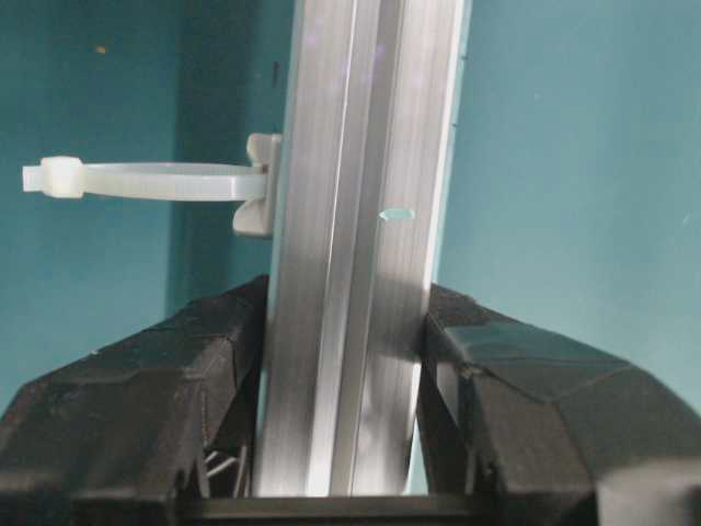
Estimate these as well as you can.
Pick the nearer of pixel 622,311 and pixel 386,414.
1) pixel 622,311 2) pixel 386,414
Answer: 2
Compute the depth of pixel 575,217 in camera coordinates.
1) 44.1 centimeters 2) 20.0 centimeters
Answer: 2
Any idea how far pixel 93,341 is from pixel 605,274?
1) 15.0 centimeters 2) 6.9 centimeters
Answer: 1
In this picture, how far from the camera is pixel 114,87?
1) 19.0 centimeters 2) 40.9 centimeters
Answer: 1
